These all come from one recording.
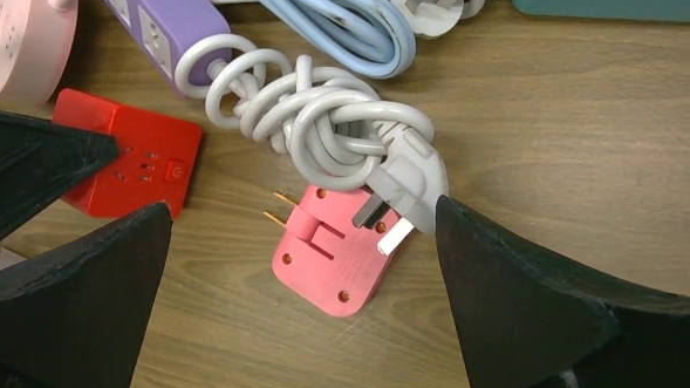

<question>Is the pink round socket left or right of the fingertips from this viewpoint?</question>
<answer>Left.</answer>
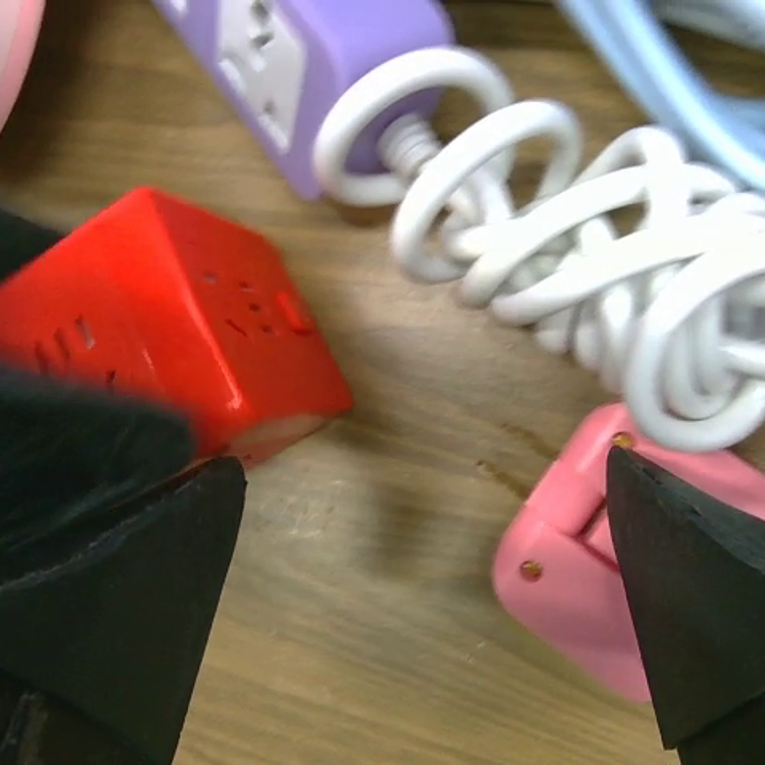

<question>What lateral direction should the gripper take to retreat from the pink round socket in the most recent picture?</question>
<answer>Left.</answer>
